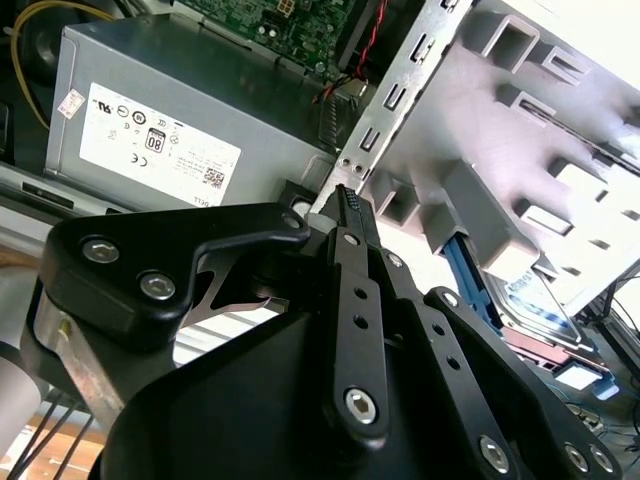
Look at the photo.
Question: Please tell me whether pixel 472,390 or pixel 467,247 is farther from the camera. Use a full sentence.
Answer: Out of pixel 472,390 and pixel 467,247, the one further from the camera is pixel 467,247.

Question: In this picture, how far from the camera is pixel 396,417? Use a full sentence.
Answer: The distance between the camera and pixel 396,417 comes out to 7.3 centimeters.

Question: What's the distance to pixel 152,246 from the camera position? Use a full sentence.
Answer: The estimated depth of pixel 152,246 from the camera is 8.2 centimeters.

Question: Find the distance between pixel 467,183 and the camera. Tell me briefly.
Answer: Pixel 467,183 lies at roughly 33.4 centimeters from the camera.

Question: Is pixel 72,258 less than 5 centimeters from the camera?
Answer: no

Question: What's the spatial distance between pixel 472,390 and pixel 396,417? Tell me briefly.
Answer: The distance from pixel 472,390 to pixel 396,417 is 1.7 centimeters.

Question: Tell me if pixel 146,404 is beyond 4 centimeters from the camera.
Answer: yes

